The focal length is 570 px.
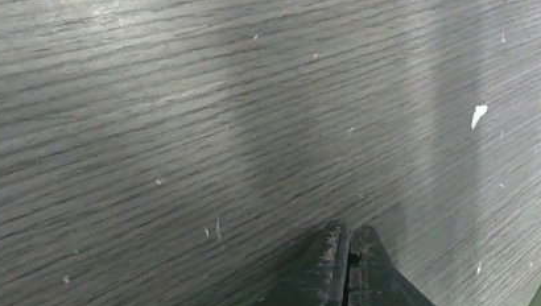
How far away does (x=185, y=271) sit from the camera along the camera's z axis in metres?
0.122

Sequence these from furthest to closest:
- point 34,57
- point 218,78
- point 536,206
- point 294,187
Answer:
point 536,206 → point 294,187 → point 218,78 → point 34,57

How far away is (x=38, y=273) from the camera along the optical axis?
0.102 m

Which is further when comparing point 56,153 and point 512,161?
point 512,161

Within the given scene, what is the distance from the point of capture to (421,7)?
15.2 cm

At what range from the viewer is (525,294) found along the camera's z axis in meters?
0.244

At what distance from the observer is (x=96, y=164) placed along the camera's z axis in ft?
0.343

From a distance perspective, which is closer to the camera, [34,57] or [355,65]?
[34,57]

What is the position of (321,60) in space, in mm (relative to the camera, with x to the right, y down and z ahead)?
(12, -22, 133)

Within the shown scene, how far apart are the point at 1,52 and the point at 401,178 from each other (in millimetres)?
109

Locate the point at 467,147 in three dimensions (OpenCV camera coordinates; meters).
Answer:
(0.066, -0.002, 0.184)

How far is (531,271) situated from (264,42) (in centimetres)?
18.4

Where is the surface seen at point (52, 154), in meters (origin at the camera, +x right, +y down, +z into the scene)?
(-0.035, 0.000, 0.099)

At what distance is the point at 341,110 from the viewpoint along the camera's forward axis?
14.1 centimetres

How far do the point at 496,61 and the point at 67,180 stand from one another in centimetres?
14.1

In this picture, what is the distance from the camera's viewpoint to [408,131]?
160 mm

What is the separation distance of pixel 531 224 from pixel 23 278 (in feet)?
0.657

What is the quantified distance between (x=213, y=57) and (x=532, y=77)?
140 mm

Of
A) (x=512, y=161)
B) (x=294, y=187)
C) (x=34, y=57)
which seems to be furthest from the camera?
(x=512, y=161)

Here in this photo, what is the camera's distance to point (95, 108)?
0.336 feet

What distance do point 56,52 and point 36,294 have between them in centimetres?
4.1

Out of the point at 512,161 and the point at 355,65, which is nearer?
the point at 355,65

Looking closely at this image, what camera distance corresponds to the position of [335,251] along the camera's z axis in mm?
118
